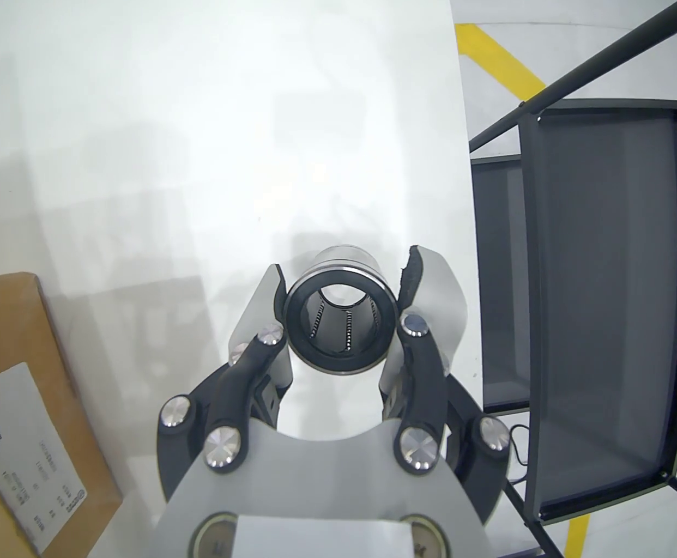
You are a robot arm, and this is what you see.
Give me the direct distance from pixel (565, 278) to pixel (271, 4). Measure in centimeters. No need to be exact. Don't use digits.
Fifty-five centimetres.

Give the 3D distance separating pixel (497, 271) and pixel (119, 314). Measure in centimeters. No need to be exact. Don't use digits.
Ninety-one centimetres.

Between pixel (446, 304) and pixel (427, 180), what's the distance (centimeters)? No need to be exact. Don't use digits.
Fourteen centimetres.

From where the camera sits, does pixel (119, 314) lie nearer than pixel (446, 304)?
No.

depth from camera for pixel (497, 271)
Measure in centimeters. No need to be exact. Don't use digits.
Eighty-one centimetres.

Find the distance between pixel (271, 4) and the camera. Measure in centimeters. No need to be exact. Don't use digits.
Seventeen centimetres.

